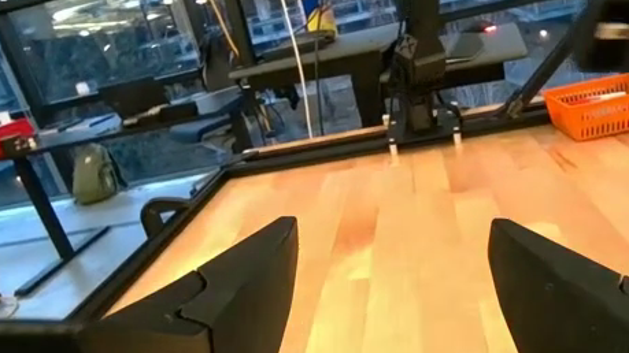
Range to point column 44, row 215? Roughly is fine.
2.9 m

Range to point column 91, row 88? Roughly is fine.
3.7 m

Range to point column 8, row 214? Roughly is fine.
4.1 m

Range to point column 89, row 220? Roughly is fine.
3.6 m

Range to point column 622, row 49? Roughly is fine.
0.3 m

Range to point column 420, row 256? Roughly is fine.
0.4 m

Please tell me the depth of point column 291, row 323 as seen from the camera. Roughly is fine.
0.4 m

